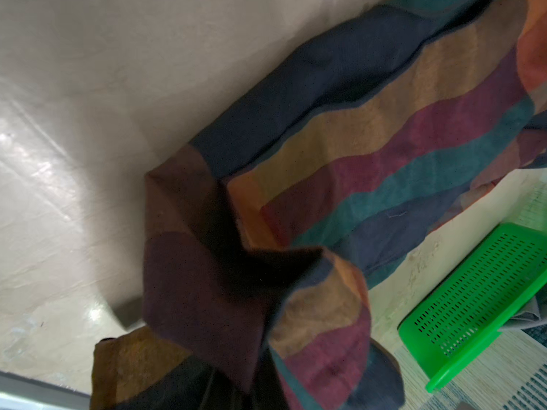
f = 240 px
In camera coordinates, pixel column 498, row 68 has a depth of 6.9 inches.
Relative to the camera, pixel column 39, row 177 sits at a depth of 3.6 inches.
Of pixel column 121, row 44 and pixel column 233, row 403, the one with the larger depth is pixel column 121, row 44.
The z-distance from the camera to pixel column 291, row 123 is 5.1 inches.
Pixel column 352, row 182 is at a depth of 6.5 inches.
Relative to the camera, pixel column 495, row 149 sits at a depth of 8.0 inches.
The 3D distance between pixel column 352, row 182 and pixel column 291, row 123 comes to 2.4 inches.
